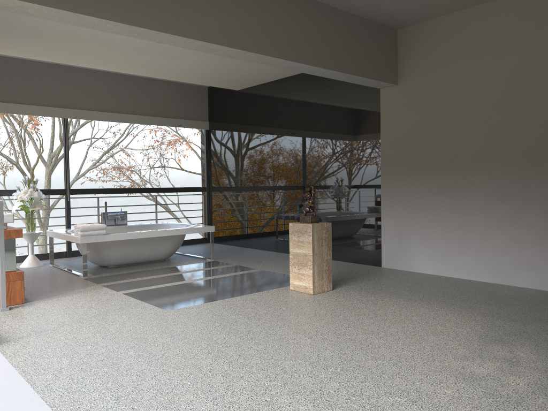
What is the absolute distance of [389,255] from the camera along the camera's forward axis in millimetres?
6096

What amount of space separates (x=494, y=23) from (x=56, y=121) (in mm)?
7493

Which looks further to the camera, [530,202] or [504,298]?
[530,202]

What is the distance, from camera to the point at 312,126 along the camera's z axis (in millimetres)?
7043

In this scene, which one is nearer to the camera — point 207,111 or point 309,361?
point 309,361

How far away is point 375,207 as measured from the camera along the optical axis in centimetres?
624

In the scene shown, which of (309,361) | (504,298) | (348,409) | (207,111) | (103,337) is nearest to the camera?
(348,409)

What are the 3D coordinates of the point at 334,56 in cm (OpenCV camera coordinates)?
(65, -156, 513)

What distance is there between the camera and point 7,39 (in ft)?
17.6

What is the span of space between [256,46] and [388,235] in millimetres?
3008

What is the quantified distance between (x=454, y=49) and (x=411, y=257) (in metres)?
2.48

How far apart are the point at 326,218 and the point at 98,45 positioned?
376 centimetres

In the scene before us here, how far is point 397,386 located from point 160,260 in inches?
196

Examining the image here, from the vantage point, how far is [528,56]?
15.6ft

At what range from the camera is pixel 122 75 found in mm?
7983

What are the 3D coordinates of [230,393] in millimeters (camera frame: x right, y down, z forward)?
(-225, 1002, 2473)

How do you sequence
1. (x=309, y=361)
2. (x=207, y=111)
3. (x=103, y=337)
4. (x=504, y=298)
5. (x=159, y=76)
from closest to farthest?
1. (x=309, y=361)
2. (x=103, y=337)
3. (x=504, y=298)
4. (x=159, y=76)
5. (x=207, y=111)

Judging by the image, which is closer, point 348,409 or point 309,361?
point 348,409

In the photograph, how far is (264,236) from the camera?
797cm

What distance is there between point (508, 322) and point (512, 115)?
7.59 feet

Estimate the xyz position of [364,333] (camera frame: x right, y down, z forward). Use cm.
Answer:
(66, 96, 343)

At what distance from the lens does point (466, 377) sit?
263cm

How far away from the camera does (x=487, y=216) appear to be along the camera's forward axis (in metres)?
5.13
